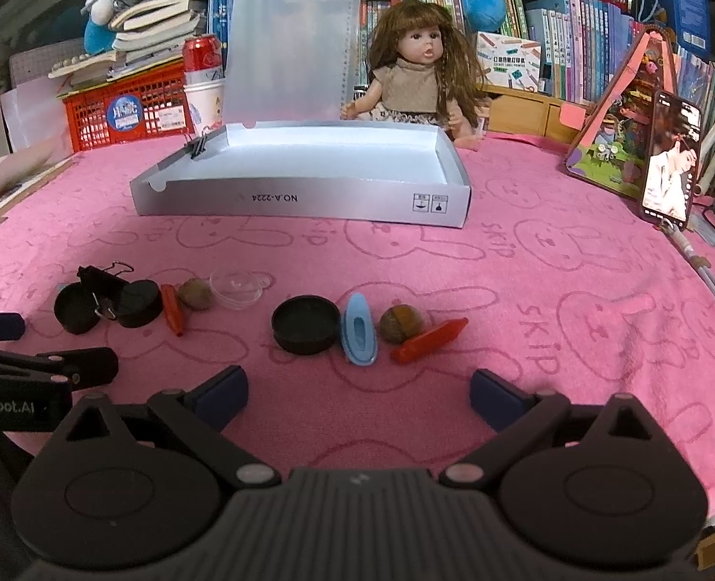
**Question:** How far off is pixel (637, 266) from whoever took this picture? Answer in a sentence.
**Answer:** The range from the camera to pixel (637, 266) is 243 millimetres.

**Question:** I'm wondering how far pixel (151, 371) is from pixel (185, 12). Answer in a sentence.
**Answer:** Going straight from pixel (185, 12) to pixel (151, 371) covers 632 millimetres.

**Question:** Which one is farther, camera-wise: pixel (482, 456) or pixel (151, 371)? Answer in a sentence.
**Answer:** Of pixel (482, 456) and pixel (151, 371), the more distant from the viewpoint is pixel (151, 371).

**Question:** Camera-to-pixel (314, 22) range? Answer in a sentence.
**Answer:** Pixel (314, 22) is at a depth of 459 millimetres.

